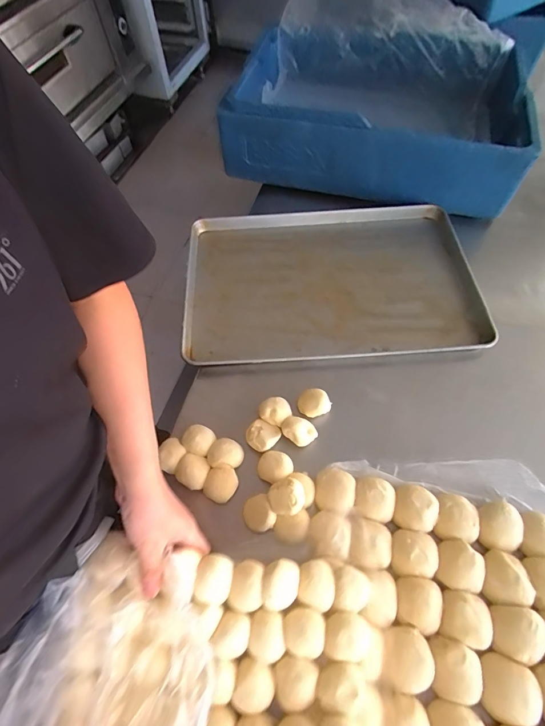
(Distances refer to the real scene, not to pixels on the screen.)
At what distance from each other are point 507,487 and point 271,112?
2.831ft

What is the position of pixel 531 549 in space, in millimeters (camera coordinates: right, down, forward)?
(367, 264, 525)

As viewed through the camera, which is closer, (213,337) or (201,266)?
(213,337)

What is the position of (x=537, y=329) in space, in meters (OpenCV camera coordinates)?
(0.525, -0.067, 0.732)

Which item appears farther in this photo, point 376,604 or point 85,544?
point 376,604

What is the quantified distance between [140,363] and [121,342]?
0.04 metres

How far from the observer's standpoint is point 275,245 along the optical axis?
2.862ft

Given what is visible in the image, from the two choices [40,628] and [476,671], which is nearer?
[40,628]

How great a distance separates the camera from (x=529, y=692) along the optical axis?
448 millimetres

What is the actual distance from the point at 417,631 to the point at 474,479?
238 millimetres

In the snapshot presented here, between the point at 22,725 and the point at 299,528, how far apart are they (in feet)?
1.13

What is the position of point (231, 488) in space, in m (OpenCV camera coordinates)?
(-0.063, 0.195, 0.574)

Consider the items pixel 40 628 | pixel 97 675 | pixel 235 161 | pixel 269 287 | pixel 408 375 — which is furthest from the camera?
pixel 235 161

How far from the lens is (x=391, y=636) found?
0.47 metres

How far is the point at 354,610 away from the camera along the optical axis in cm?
46.3

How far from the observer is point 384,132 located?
30.92 inches

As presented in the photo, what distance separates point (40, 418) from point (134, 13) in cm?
261.4

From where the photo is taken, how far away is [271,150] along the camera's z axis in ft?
2.86

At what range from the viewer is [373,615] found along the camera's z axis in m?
0.48

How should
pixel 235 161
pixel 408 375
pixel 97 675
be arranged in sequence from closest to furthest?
pixel 97 675
pixel 408 375
pixel 235 161

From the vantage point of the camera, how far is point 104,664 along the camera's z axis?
44.5 cm

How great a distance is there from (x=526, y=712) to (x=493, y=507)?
23.3 centimetres

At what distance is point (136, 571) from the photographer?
1.456 feet
